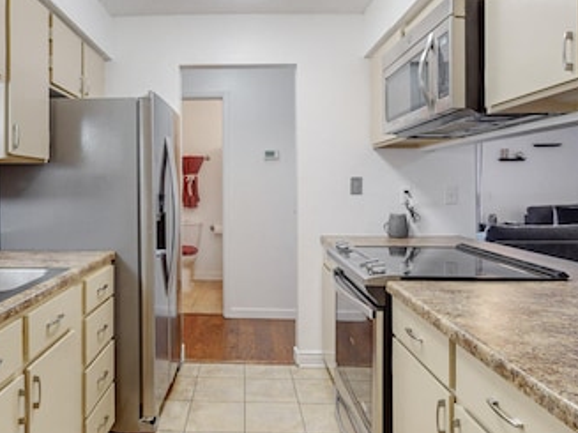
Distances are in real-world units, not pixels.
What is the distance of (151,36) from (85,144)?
1304mm

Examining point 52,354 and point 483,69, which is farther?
point 483,69

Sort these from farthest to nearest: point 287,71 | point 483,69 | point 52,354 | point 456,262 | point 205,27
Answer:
point 287,71
point 205,27
point 456,262
point 483,69
point 52,354

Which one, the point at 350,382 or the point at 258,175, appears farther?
the point at 258,175

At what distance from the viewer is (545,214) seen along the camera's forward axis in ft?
8.20

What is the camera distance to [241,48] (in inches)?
128

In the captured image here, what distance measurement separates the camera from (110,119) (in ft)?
7.22

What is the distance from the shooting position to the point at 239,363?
132 inches

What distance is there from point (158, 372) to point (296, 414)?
29.7 inches

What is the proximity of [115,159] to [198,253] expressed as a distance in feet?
11.6

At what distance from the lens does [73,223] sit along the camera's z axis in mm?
2200

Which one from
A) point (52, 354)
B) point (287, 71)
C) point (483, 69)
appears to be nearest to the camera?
point (52, 354)

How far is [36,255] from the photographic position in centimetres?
205

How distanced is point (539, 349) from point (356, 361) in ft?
3.51

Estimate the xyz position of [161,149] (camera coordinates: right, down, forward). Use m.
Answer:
(-0.65, -0.34, 2.40)

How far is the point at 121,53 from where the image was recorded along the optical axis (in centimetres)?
314

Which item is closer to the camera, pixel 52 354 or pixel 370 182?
pixel 52 354

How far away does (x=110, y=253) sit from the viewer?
2190mm

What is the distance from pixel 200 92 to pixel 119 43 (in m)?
1.30

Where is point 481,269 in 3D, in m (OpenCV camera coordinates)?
(0.70, 0.19, 2.05)

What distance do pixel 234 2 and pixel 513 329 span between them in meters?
2.55

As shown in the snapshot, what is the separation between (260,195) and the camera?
4508 mm

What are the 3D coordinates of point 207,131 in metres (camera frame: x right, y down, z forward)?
(-0.97, -0.98, 5.56)
